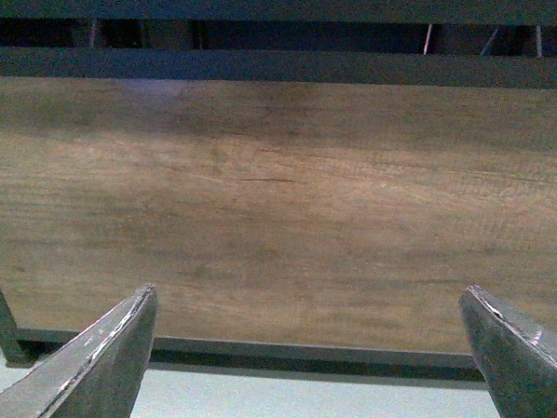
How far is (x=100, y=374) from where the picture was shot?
72 mm

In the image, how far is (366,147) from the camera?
0.421 metres

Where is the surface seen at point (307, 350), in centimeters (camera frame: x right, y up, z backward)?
(4.8, -23.0, -59.8)

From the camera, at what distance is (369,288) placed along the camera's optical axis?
1.729 ft

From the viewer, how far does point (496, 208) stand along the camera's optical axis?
0.447 metres

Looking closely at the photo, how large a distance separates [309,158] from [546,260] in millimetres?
340

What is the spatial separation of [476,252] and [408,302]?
0.120 meters

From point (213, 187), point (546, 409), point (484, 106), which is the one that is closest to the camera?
point (546, 409)

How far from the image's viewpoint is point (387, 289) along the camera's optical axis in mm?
527

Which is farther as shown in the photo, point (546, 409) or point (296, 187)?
point (296, 187)

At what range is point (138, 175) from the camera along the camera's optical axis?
45.6 centimetres

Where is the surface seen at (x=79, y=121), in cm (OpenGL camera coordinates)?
(-22.9, 10.1, -42.5)

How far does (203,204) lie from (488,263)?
38.1 cm

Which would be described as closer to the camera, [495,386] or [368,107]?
[495,386]

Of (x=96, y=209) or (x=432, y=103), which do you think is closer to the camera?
(x=432, y=103)

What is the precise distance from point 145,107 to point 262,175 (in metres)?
0.152

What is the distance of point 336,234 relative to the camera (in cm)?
48.1

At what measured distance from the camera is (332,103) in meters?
0.399

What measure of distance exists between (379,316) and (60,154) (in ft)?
1.608

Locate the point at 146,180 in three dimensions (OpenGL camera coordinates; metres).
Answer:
(-0.163, 0.036, -0.459)

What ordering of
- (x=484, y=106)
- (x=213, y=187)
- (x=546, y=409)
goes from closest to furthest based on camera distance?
1. (x=546, y=409)
2. (x=484, y=106)
3. (x=213, y=187)

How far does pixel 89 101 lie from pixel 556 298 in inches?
25.59

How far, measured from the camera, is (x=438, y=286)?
513 millimetres
